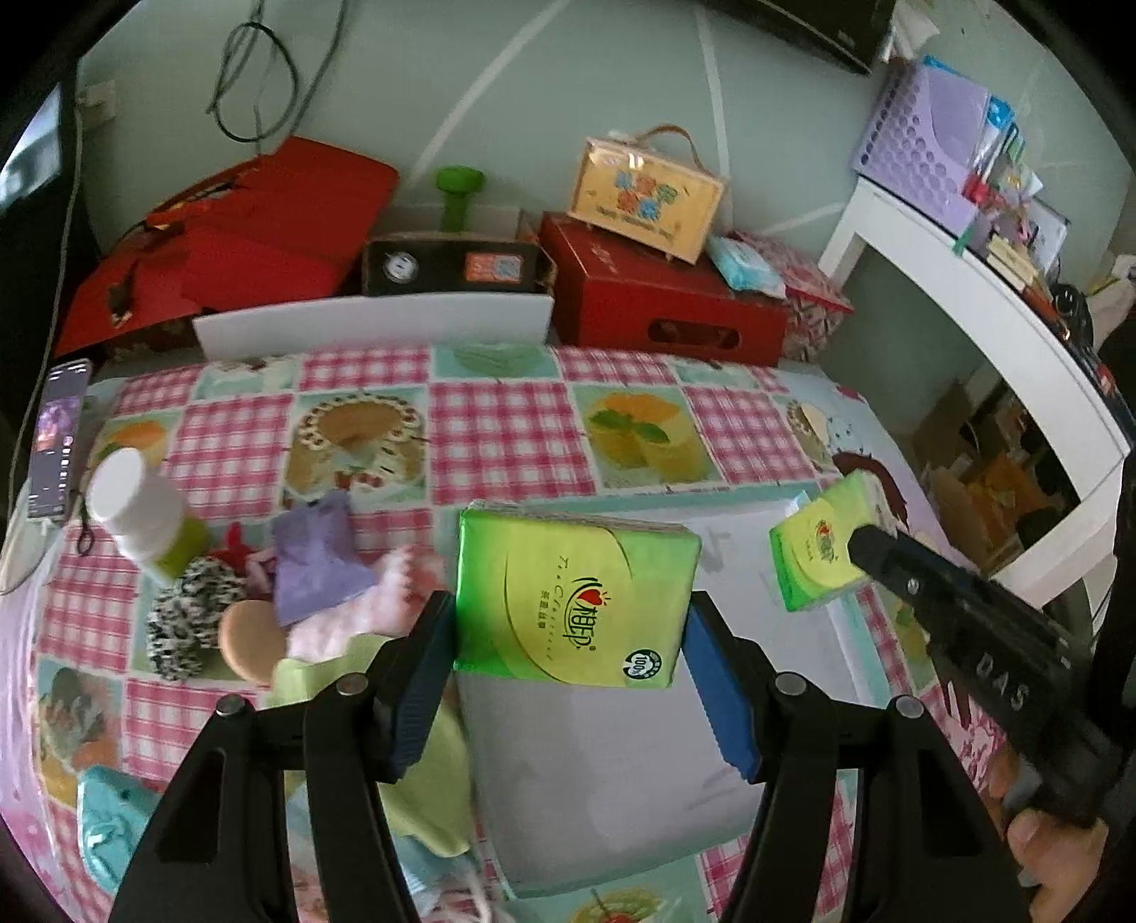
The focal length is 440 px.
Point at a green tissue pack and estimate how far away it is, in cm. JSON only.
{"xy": [581, 601], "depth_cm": 10.7}
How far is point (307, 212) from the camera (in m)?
0.338
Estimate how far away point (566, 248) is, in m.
0.509
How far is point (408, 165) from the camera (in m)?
0.491
